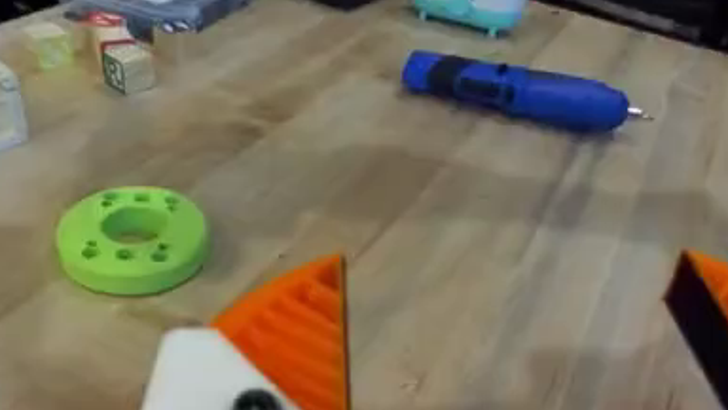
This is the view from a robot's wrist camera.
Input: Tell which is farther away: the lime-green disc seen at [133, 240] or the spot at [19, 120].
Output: spot at [19, 120]
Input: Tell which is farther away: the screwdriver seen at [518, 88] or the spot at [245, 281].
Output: screwdriver seen at [518, 88]
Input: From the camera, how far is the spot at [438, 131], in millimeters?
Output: 607
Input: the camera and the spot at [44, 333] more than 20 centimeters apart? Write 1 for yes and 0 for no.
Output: 1
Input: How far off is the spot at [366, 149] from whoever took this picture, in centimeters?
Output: 56.5
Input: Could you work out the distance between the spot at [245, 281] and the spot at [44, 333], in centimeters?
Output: 11.4
